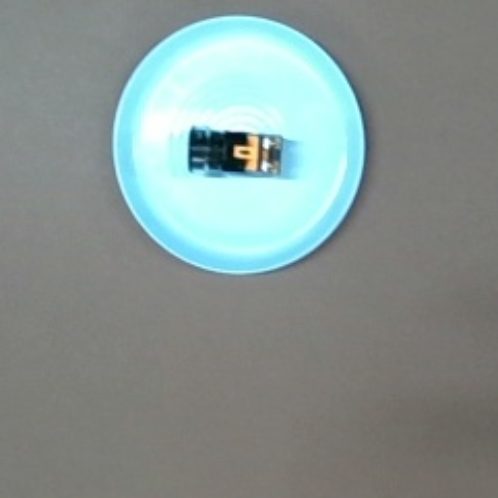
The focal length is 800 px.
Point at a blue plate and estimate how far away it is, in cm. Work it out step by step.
Pixel: (162, 213)
Edge pixels: (239, 15), (239, 273)
Apparent size = 273 - 15 = 258 px
True size: about 18.6 cm
Distance from the camera = focal length * true size / apparent size = 800 * 18.6 / 258 = 57.7 cm
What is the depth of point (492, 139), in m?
0.590
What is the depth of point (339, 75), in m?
0.573
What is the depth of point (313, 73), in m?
0.579
